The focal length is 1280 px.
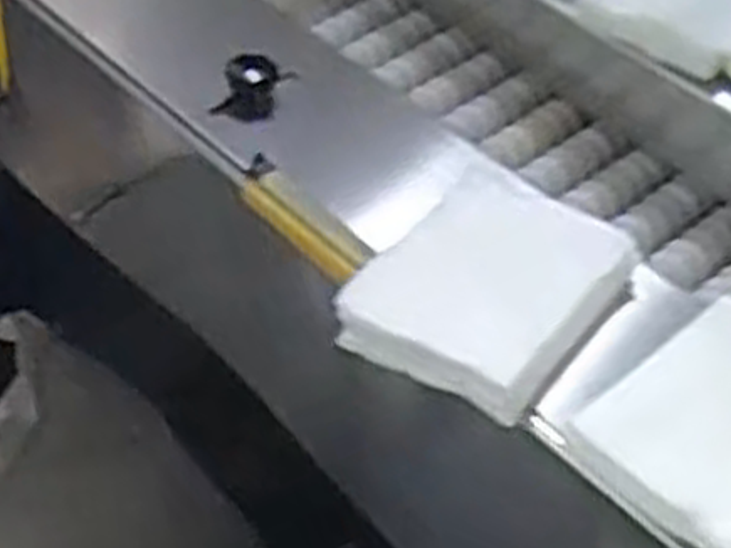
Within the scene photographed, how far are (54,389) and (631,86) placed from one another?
419 millimetres

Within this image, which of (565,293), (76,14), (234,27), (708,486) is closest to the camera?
(708,486)

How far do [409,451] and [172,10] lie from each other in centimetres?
50.0

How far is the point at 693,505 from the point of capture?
1.404 ft

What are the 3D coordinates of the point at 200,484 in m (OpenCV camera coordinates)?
(-0.111, 0.142, 0.865)

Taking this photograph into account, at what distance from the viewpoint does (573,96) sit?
0.708 m

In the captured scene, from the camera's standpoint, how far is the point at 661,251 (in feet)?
2.078

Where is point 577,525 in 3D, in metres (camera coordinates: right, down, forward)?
(0.173, 0.207, 1.105)

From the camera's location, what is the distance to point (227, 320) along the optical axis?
39.62 inches

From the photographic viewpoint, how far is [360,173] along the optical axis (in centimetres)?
69.7

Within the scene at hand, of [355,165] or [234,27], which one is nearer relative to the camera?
[355,165]

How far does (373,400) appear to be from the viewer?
1.070m

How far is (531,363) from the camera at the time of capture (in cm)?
46.5

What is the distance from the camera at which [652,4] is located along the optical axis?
63.8 centimetres

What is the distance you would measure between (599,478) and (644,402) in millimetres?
30

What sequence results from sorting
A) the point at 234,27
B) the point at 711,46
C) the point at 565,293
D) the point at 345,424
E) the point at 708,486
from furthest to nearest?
1. the point at 345,424
2. the point at 234,27
3. the point at 711,46
4. the point at 565,293
5. the point at 708,486

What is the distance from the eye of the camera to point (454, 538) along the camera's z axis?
1.133m

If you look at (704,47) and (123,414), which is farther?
(123,414)

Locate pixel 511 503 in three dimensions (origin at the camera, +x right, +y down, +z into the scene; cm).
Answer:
(12.1, 19.2, 111.4)

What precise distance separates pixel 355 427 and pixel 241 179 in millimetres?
569

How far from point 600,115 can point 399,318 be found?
0.275 meters

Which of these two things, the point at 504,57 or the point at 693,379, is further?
the point at 504,57

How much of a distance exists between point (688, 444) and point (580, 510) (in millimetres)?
679
